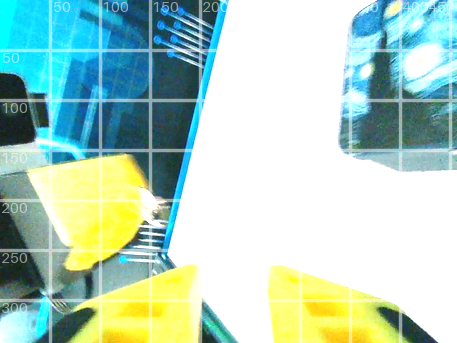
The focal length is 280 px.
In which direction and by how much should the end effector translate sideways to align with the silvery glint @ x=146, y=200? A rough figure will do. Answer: 4 cm left, approximately.
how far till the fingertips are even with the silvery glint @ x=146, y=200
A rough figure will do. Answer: The silvery glint @ x=146, y=200: 4 cm.
